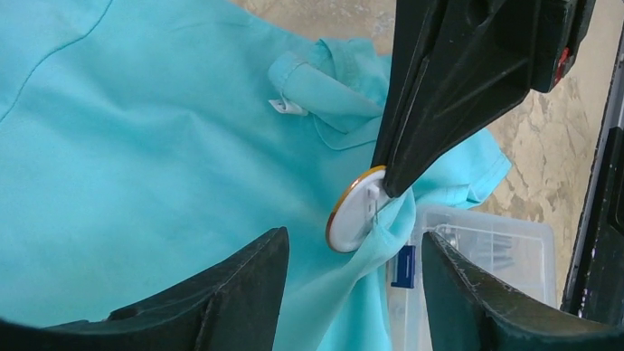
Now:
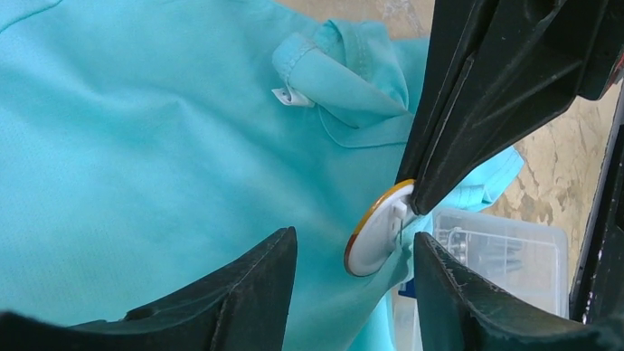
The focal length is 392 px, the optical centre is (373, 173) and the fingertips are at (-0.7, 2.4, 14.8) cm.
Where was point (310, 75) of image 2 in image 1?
[302, 86]
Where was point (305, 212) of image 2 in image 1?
[300, 206]
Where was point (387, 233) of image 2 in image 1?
[364, 214]
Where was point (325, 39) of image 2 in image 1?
[317, 56]
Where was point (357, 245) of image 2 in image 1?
[337, 224]
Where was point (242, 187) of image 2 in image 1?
[245, 187]
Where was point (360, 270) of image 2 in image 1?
[342, 246]
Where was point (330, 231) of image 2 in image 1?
[321, 223]
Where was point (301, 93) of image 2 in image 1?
[295, 103]
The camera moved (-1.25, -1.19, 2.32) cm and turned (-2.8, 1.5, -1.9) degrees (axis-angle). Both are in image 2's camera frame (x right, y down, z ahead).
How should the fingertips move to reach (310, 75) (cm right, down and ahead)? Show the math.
In image 1: (302, 86)
Lens distortion: small
Corrected for the turn = (302, 86) rotated by (2.8, -1.5, 1.9) degrees = (294, 63)
Disparity in x = 294 - 310 = -16 px
Pixels from centre = 294 - 373 = -79 px
Depth = (focal length * move right - pixels from centre * move ahead) / disparity = (392 * (-1.25) - (-79) * 2.32) / (-16) = (-490 - (-183.28)) / (-16) = -306.72 / (-16) = 19.2 cm
Right of the camera = (x - centre x) * depth / focal length = (310 - 373) * 19.2 / 392 = -3.1 cm
Down from the camera = (y - centre y) * depth / focal length = (75 - 173) * 19.2 / 392 = -4.8 cm
From the fingertips = (right, down, depth) - fingertips = (-3.1, -4.8, 19.2) - (-0.7, 2.4, 14.8) = (-2.4, -7.2, 4.4) cm
Between the fingers? no
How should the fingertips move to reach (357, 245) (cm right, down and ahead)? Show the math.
In image 1: (337, 224)
Lens distortion: small
Corrected for the turn = (337, 224) rotated by (2.8, -1.5, 1.9) degrees = (325, 203)
Disparity in y = 203 - 245 = -42 px
Pixels from centre = 203 - 173 = 30 px
Depth = (focal length * move down - pixels from centre * move ahead) / disparity = (392 * (-1.19) - 30 * 2.32) / (-42) = (-466.48 - 69.6) / (-42) = -536.08 / (-42) = 12.8 cm
Right of the camera = (x - centre x) * depth / focal length = (357 - 373) * 12.8 / 392 = -0.5 cm
Down from the camera = (y - centre y) * depth / focal length = (245 - 173) * 12.8 / 392 = 2.4 cm
From the fingertips = (right, down, depth) - fingertips = (-0.5, 2.4, 12.8) - (-0.7, 2.4, 14.8) = (0.2, 0.0, -2.0) cm
Between the fingers? maybe
